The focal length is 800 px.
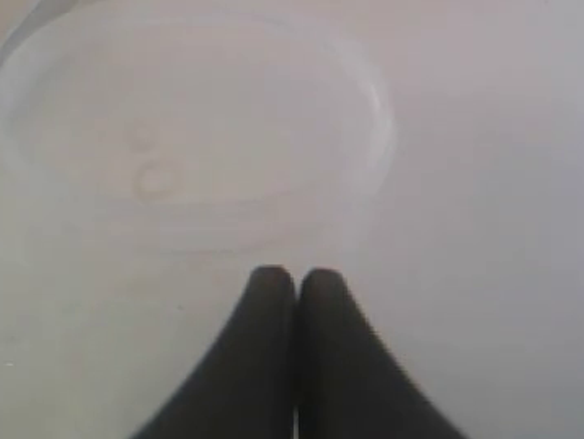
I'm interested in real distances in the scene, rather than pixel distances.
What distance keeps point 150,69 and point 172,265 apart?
6.33 inches

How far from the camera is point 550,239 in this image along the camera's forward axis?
1.274ft

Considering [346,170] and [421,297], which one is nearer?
[421,297]

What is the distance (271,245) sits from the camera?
14.75 inches

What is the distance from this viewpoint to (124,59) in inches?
19.07

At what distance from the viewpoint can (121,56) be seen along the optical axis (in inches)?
19.12

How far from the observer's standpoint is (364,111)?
0.460 metres

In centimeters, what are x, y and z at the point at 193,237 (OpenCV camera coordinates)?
(-4.5, 0.8, 37.1)

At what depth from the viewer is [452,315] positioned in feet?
1.131

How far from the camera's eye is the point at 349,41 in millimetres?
518

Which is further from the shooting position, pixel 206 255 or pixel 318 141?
pixel 318 141

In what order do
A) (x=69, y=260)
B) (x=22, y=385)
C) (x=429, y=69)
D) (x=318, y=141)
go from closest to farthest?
1. (x=22, y=385)
2. (x=69, y=260)
3. (x=318, y=141)
4. (x=429, y=69)

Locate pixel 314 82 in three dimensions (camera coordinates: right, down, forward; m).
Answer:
(0.013, -0.082, 0.477)

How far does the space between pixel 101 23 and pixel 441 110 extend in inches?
8.83

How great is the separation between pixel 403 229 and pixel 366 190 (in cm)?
3.2

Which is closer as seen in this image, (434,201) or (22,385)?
(22,385)

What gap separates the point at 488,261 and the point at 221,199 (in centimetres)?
12.8

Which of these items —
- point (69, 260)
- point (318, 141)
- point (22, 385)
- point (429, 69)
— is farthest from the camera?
point (429, 69)

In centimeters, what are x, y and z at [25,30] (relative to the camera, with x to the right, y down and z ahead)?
(-16.6, -11.8, 49.3)

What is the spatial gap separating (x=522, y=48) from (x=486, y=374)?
28.3cm

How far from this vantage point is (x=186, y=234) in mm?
373

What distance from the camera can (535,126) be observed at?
458 mm

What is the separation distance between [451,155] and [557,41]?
0.169m
